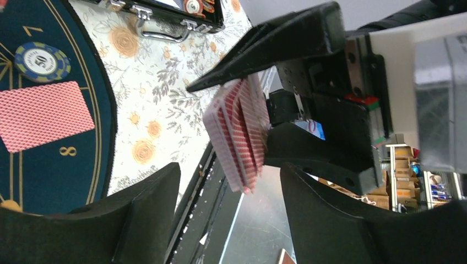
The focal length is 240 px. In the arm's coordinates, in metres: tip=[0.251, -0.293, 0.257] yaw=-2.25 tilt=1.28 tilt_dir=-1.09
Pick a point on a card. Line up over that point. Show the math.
Card: pixel (44, 111)
Spot straight below the gripper: (231, 164)
Gap right in the image ≈ -0.045 m
Gap up in the image ≈ 0.069 m
Image right, in the arm's axes = (cos(yaw), sin(yaw)) = (cos(-2.25), sin(-2.25)) = (-0.628, -0.778)
Image up, in the arm's axes = (-sin(yaw), cos(yaw)) = (0.778, -0.628)
Move = gap right × image right + gap up × image up = -0.045 × (-0.628, -0.778) + 0.069 × (0.778, -0.628) = (0.082, -0.008) m
Goal = tip + move = (0.251, -0.293) + (0.082, -0.008) = (0.333, -0.301) m
Length of the move = √(0.082² + (-0.008)²) = 0.082 m
Lined up already (within 0.02 m)? 0.082 ≥ 0.02, so no
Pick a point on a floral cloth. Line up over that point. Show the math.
Floral cloth: pixel (153, 66)
Spot straight below the gripper: (231, 164)
Gap right in the image ≈ 0.091 m, ignoring height (the point only appears left of the landing spot because of the viewpoint)
Gap up in the image ≈ 0.182 m
Image right, in the arm's axes = (cos(yaw), sin(yaw)) = (cos(-2.25), sin(-2.25)) = (-0.628, -0.778)
Image up, in the arm's axes = (-sin(yaw), cos(yaw)) = (0.778, -0.628)
Move = gap right × image right + gap up × image up = 0.091 × (-0.628, -0.778) + 0.182 × (0.778, -0.628) = (0.084, -0.185) m
Goal = tip + move = (0.251, -0.293) + (0.084, -0.185) = (0.335, -0.478) m
Length of the move = √(0.084² + (-0.185)²) = 0.203 m
Lined up already (within 0.02 m)? 0.203 ≥ 0.02, so no
